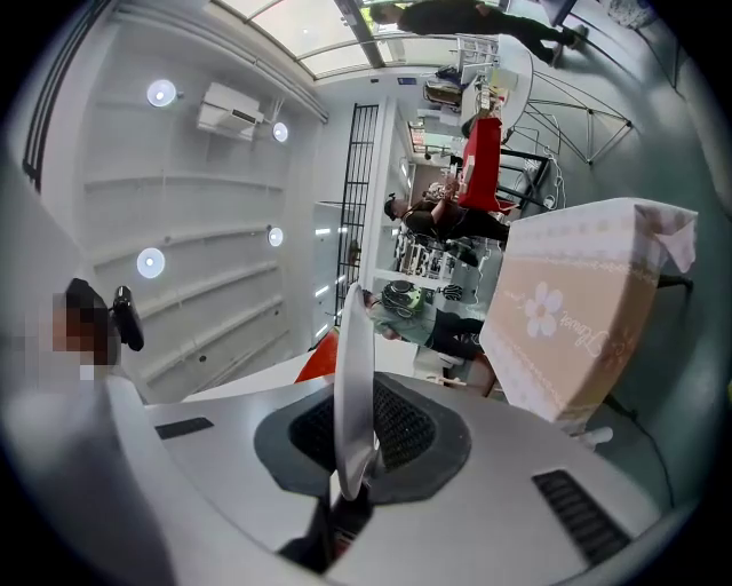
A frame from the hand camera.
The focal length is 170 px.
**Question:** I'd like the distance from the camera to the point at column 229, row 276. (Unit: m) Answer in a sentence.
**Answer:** I'd say 4.66 metres.

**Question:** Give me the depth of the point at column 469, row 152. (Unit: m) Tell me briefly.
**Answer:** Roughly 1.26 metres from the viewpoint.

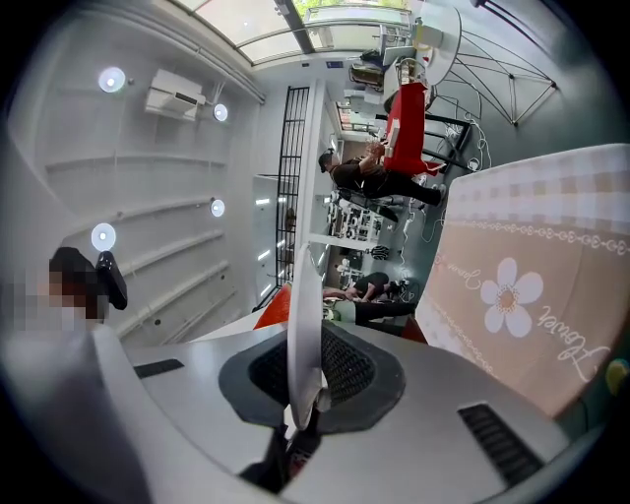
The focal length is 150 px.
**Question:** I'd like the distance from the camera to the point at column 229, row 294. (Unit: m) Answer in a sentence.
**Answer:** I'd say 6.69 metres.

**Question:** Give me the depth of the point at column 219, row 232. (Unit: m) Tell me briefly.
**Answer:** Roughly 5.75 metres from the viewpoint.

